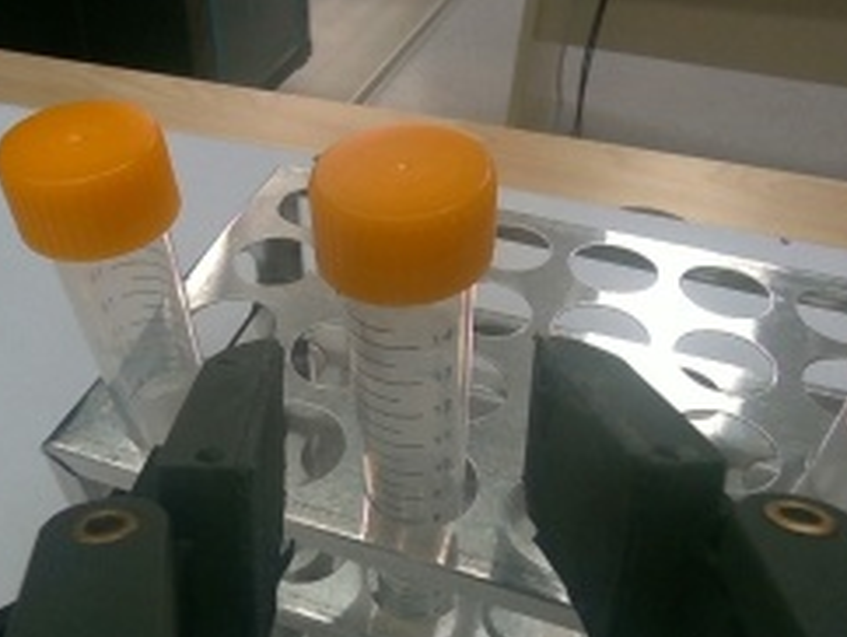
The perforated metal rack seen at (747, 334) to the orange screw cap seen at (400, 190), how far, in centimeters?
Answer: approx 10.2 centimeters
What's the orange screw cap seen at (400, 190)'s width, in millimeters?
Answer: roughly 19 millimeters
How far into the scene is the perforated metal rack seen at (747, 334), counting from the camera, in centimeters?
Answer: Maybe 15.0 centimeters.
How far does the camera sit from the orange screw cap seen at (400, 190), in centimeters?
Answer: I'd say 7.9 centimeters.
